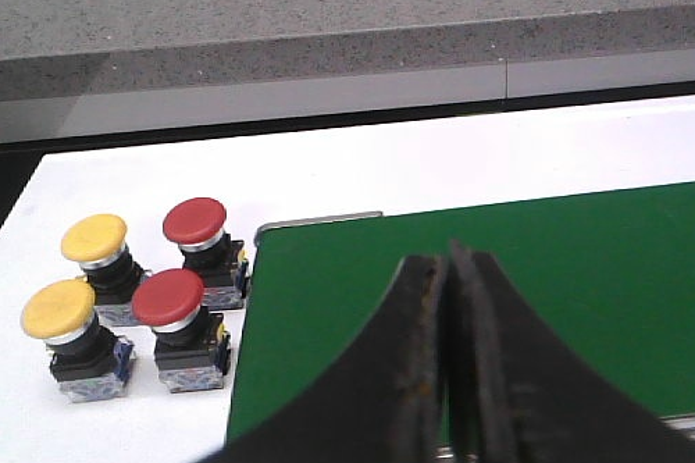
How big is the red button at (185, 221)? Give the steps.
Physical size ≈ 3.7 cm
Edges: (164, 221), (224, 221)
Size in pixels = 224 − 164 = 60 px
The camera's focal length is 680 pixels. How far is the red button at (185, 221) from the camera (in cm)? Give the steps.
Depth = focal length × physical size ÷ size in pixels = 680 × 3.7 ÷ 60 = 41.9 cm
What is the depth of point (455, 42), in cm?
56.7
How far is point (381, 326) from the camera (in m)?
0.091
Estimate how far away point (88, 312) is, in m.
0.377
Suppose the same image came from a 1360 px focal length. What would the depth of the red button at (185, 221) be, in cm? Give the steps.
Depth = focal length × physical size ÷ size in pixels = 1360 × 3.7 ÷ 60 = 83.9 cm
